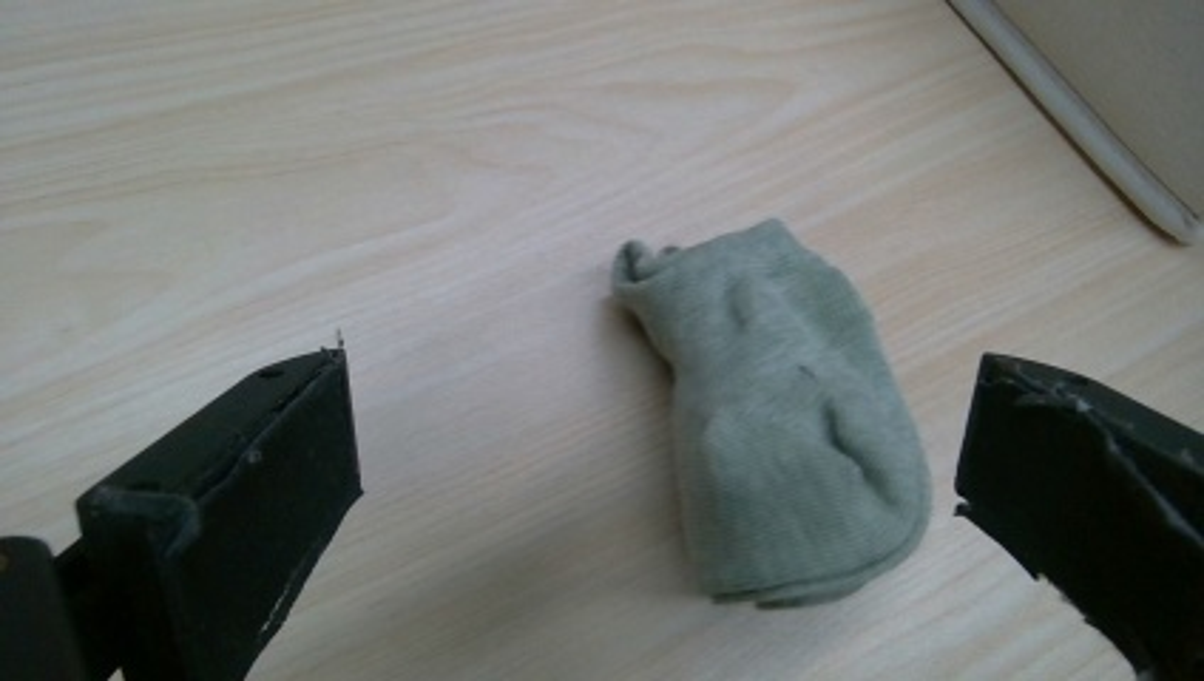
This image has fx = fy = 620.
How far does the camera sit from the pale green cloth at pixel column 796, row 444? 11.9 cm
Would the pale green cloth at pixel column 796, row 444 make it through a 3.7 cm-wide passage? no
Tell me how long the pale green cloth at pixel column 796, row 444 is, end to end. 8.3 cm
